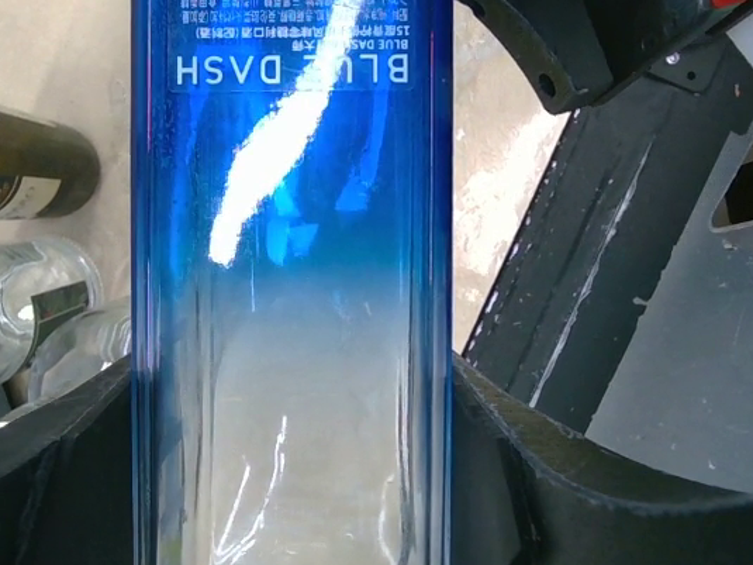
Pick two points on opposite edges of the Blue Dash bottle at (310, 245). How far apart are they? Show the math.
Real size ≈ 6.0 cm
Edge pixels: (133, 245), (449, 245)
Apparent size = 449 − 133 = 316 px
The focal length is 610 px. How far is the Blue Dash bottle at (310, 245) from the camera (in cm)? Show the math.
Depth = focal length × real size ÷ apparent size = 610 × 6.0 ÷ 316 = 11.6 cm
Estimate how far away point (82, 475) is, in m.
0.09
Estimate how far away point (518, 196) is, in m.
0.47
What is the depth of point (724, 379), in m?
0.47
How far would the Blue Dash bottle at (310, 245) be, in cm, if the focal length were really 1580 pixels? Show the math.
Depth = focal length × real size ÷ apparent size = 1580 × 6.0 ÷ 316 = 30.0 cm
